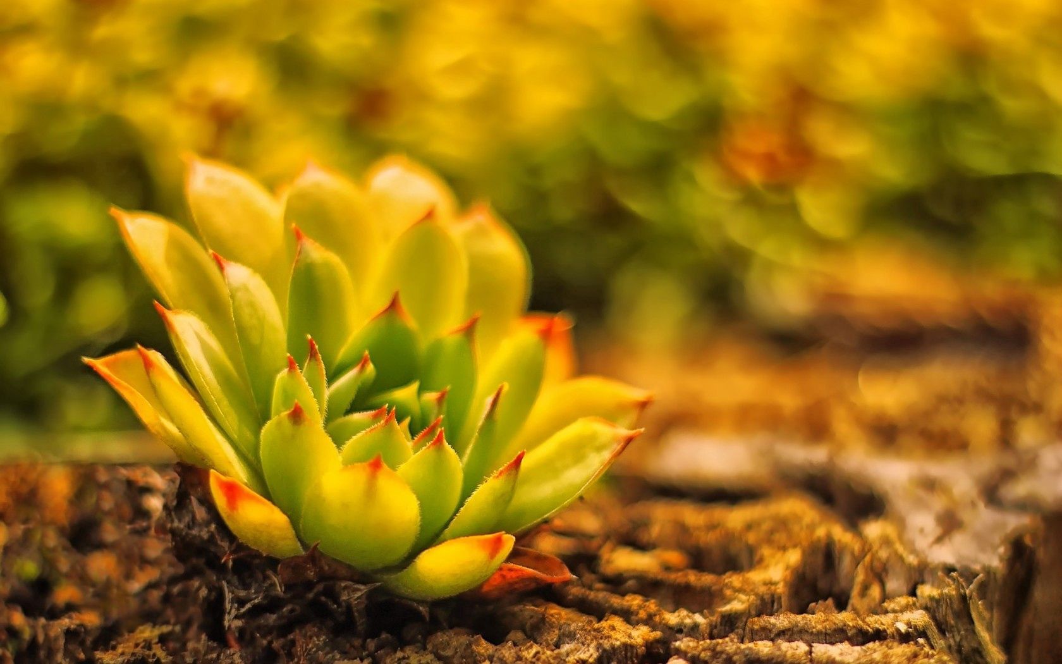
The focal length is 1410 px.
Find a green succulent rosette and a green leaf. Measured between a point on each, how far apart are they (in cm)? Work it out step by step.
Green succulent rosette: at (366, 374), depth ≈ 17.3 cm
Green leaf: at (256, 327), depth ≈ 17.0 cm
Offset across the image ≈ 1.4 cm
Depth offset = 17.3 - 17.0 = 0.3 cm
Total distance = √(offset across the image² + depth offset²) = √(1.4² + 0.3²) = 1.4 cm
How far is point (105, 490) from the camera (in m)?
0.21
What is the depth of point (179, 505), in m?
0.18
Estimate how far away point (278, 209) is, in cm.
18.6
